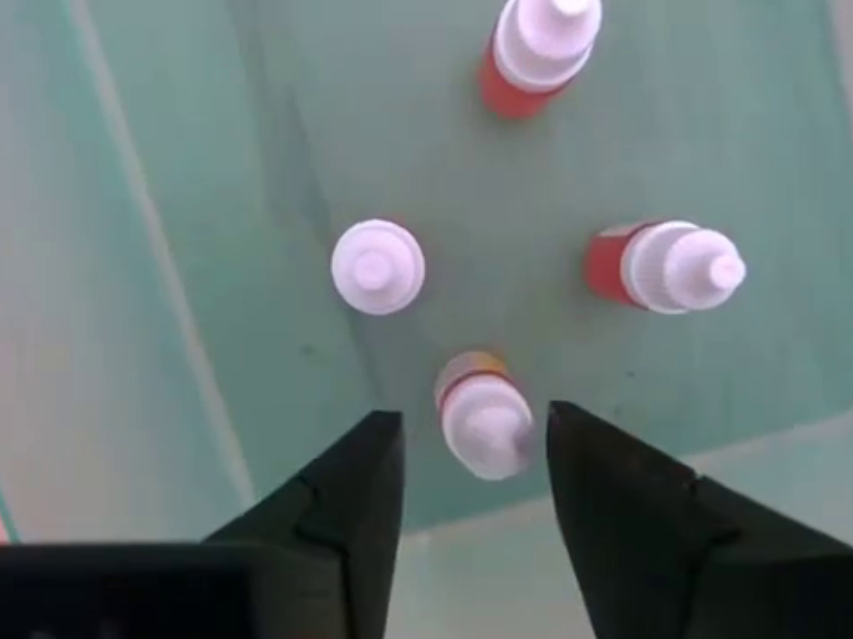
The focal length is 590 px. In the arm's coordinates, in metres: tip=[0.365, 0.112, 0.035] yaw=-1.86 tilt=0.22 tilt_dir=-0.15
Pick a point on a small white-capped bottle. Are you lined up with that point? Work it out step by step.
Small white-capped bottle: at (485, 412)
Where the gripper would land: (478, 425)
Error right in the picture ~ 0.001 m
Error up in the picture ~ 0.003 m
Picture right, in the arm's axes = (cos(yaw), sin(yaw)) = (cos(-1.86), sin(-1.86)) = (-0.285, -0.958)
Picture up, in the arm's axes = (-sin(yaw), cos(yaw)) = (0.958, -0.285)
Move = error right * picture right + error up * picture up = 0.001 * (-0.285, -0.958) + 0.003 * (0.958, -0.285) = (0.003, -0.002) m
Goal = tip + move = (0.365, 0.112) + (0.003, -0.002) = (0.368, 0.110) m
Length of the move = sqrt(0.003**2 + (-0.002)**2) = 0.004 m
Lined up (within 0.02 m)? 0.004 < 0.02, so yes
